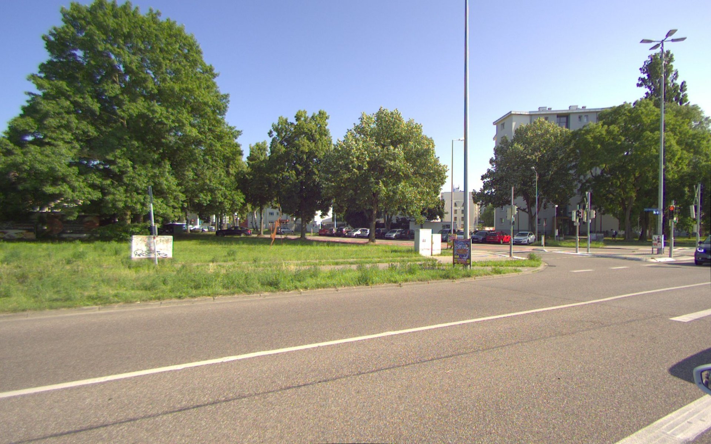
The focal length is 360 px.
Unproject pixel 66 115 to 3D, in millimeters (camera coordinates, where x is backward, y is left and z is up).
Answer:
(-28720, 23007, 8234)

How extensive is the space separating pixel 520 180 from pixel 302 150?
34.0 metres

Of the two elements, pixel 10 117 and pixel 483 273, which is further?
pixel 10 117

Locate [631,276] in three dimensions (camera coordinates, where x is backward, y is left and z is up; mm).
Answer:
(-11801, -8847, -1612)

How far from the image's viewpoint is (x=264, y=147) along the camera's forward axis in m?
47.9

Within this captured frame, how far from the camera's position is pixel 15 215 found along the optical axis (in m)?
34.8

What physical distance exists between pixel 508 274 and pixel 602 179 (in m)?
46.4

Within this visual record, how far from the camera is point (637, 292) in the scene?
8717mm

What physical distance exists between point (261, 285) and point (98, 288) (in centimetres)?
328

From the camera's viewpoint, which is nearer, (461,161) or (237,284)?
(237,284)

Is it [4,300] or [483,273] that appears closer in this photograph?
[4,300]

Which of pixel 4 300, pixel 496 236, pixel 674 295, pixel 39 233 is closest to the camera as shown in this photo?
pixel 4 300

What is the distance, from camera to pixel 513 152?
53239mm

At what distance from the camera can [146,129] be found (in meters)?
30.6

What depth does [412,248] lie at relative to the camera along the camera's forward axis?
23.2 meters

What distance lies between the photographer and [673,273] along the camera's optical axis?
12.6 meters

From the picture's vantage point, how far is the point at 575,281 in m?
10.5

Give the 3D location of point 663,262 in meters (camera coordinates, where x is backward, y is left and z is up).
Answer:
(-17.48, -14.63, -1.72)

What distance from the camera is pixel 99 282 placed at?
8.55 m

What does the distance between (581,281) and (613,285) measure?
0.96 metres

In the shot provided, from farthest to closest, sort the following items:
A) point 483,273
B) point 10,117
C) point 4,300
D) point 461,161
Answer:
point 10,117, point 461,161, point 483,273, point 4,300

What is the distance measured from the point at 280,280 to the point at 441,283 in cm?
440

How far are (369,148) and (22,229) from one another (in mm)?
33987
